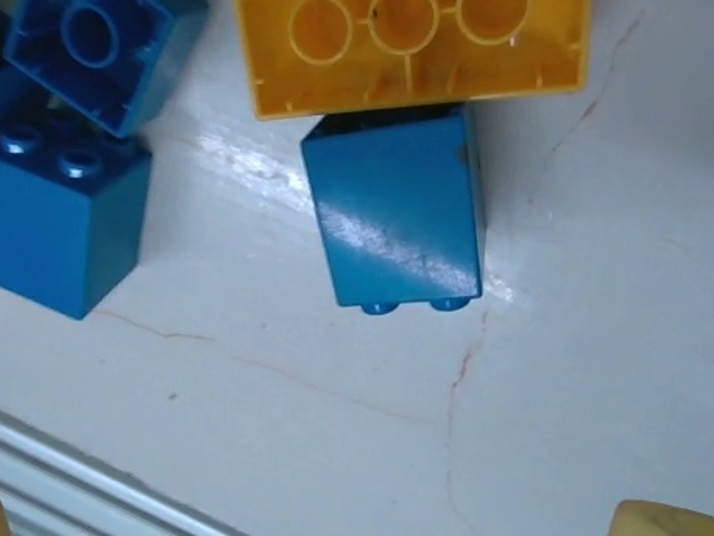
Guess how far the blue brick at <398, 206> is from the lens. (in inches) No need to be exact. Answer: 5 inches
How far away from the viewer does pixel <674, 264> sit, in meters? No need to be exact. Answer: 0.15 meters
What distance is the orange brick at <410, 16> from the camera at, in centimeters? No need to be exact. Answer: 12 centimeters
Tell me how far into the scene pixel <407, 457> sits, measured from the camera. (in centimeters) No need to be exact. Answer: 20 centimeters
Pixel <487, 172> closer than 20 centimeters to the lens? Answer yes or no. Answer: yes
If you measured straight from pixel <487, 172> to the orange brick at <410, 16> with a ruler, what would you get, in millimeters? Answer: 44 millimeters
